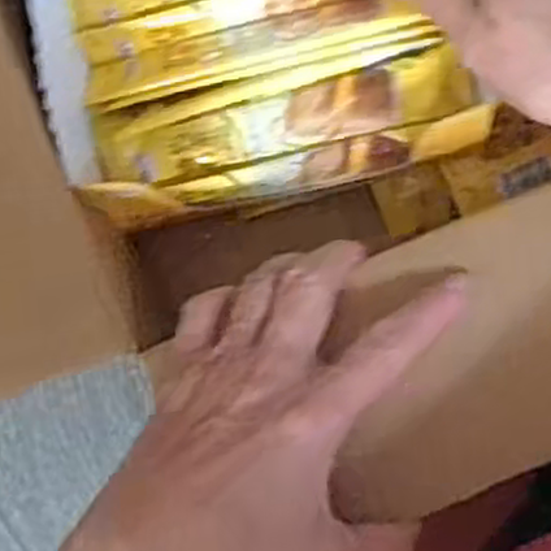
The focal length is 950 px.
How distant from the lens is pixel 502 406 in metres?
0.377

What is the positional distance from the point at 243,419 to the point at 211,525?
0.127 ft

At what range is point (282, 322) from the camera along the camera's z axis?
37.0 cm

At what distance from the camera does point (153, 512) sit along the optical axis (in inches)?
13.02

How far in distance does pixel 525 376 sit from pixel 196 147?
0.191 meters

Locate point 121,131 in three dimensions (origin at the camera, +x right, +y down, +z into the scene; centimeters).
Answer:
(-7.3, -6.9, 46.9)

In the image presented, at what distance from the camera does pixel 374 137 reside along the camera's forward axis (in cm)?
44.8

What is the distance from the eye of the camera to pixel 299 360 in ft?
1.196

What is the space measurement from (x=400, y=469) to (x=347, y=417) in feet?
0.112

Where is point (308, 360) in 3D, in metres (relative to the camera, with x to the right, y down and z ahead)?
(0.013, 0.033, 0.366)

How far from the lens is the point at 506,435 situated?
0.374m

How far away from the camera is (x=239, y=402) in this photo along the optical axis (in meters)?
0.349

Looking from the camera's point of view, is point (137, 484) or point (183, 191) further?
point (183, 191)

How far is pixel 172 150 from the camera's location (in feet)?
1.520

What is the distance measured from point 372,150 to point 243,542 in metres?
0.199

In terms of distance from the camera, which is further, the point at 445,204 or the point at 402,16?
the point at 445,204

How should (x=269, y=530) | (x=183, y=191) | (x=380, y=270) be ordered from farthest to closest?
(x=183, y=191) → (x=380, y=270) → (x=269, y=530)

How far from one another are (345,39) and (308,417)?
0.188m

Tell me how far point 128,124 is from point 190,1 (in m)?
0.066

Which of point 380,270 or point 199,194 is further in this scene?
point 199,194

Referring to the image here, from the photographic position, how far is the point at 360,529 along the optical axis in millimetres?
351

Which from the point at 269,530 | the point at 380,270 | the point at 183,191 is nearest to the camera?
the point at 269,530

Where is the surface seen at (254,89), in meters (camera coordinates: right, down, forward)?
(-0.010, -0.089, 0.459)
